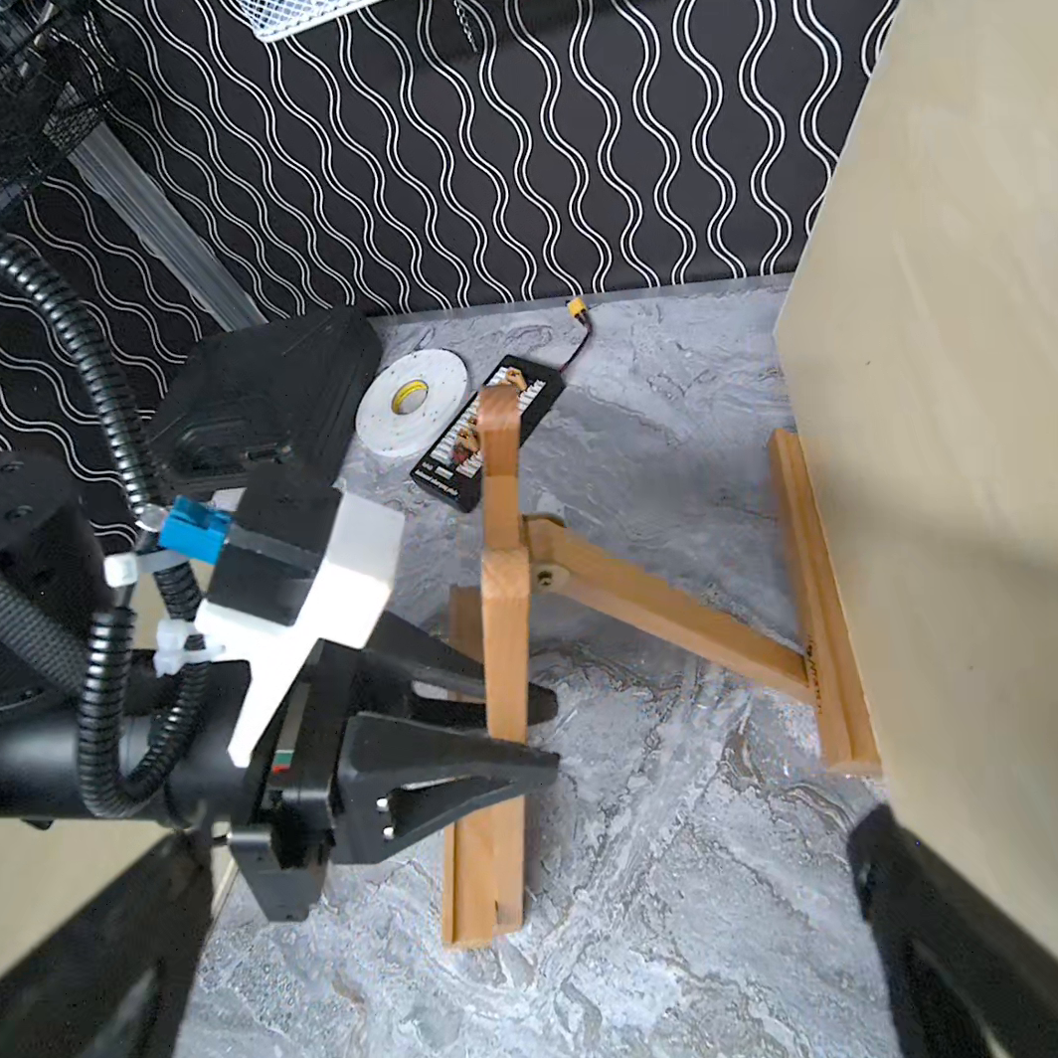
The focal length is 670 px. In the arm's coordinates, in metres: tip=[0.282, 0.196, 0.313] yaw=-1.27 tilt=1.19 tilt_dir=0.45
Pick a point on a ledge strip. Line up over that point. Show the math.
Ledge strip: pixel (822, 611)
Where the gripper would land: (773, 1027)
Error right in the picture ≈ 0.065 m
Error up in the picture ≈ 0.160 m
Picture right, in the arm's axes = (cos(yaw), sin(yaw)) = (cos(-1.27), sin(-1.27)) = (0.296, -0.955)
Picture up, in the arm's axes = (-sin(yaw), cos(yaw)) = (0.955, 0.296)
Move = error right · picture right + error up · picture up = 0.065 · (0.296, -0.955) + 0.160 · (0.955, 0.296) = (0.172, -0.015) m
Goal = tip + move = (0.282, 0.196) + (0.172, -0.015) = (0.454, 0.181) m
Length of the move = √(0.172² + (-0.015)²) = 0.173 m
Lined up before the move (within 0.02 m)? 0.173 ≥ 0.02, so no
